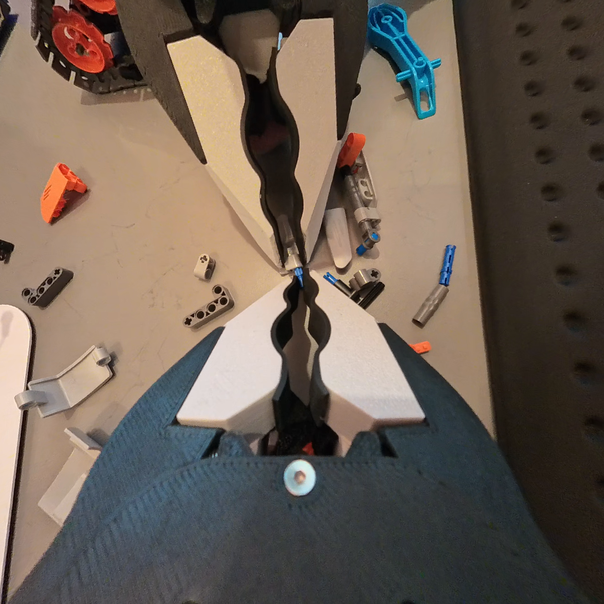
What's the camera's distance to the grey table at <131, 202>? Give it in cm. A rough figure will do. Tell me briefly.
Roughly 19 cm from the viewpoint.

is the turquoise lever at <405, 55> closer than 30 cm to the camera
Yes

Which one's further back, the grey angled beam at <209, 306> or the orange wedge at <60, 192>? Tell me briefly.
The orange wedge is the farther one.

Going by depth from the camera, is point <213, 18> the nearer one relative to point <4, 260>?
Yes

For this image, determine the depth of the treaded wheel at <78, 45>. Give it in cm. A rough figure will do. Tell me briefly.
19 cm.

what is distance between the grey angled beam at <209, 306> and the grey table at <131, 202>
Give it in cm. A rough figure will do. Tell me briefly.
Roughly 11 cm.

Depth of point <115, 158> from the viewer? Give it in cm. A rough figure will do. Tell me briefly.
Approximately 20 cm.

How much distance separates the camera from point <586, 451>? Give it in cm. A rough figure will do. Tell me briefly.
10 cm from the camera.

